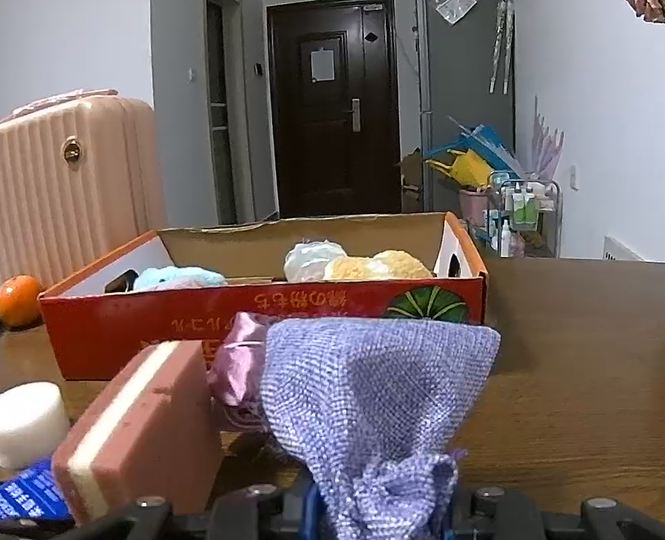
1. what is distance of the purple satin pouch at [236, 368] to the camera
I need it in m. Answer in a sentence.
The distance from the camera to the purple satin pouch at [236, 368] is 0.24 m.
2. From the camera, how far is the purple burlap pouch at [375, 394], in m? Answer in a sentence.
The distance from the camera to the purple burlap pouch at [375, 394] is 0.13 m.
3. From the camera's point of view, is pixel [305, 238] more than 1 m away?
nope
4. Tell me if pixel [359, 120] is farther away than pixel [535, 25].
yep
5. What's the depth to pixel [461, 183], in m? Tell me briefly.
Pixel [461, 183] appears at a camera distance of 2.65 m.
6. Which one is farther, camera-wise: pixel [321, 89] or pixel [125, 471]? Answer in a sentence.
Checking pixel [321, 89] against pixel [125, 471], the farther from the camera turns out to be pixel [321, 89].
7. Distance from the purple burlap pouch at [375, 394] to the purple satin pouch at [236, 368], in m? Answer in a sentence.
Measured in 3D, the distance from the purple satin pouch at [236, 368] to the purple burlap pouch at [375, 394] is 0.13 m.
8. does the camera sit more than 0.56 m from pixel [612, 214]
yep
